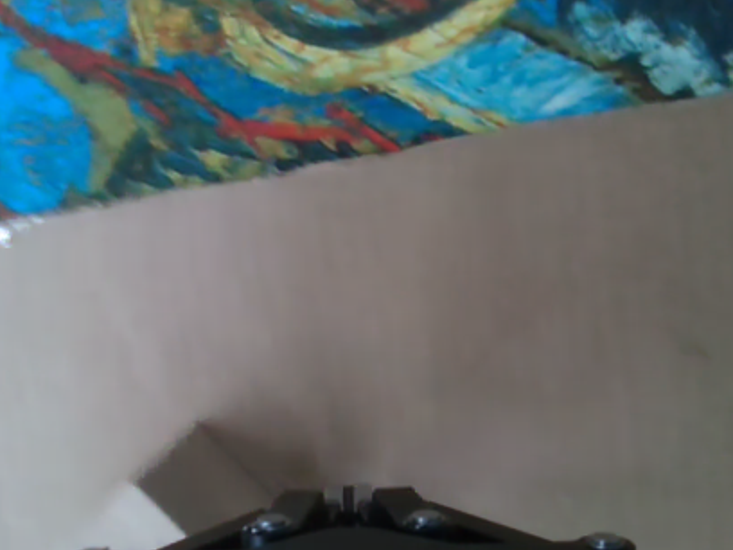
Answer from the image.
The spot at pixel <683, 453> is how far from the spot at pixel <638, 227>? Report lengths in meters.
The distance from the spot at pixel <638, 227> to the spot at pixel <683, 453> is 0.078 m.
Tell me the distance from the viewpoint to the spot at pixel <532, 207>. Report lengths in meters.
The z-distance from the camera to the spot at pixel <532, 207> is 0.270 m.
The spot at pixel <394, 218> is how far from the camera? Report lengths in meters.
The depth of the spot at pixel <394, 218> is 0.274 m.
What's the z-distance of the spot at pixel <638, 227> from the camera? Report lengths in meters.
Relative to the camera, the spot at pixel <638, 227> sits at a depth of 0.267 m.
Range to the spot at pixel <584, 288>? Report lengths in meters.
The spot at pixel <584, 288> has a depth from the camera of 0.270 m.
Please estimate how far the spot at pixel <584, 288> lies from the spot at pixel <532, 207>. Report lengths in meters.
From the spot at pixel <584, 288> to the spot at pixel <532, 207> it is 0.032 m.
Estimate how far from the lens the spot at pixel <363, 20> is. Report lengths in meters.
The depth of the spot at pixel <363, 20> is 0.271 m.
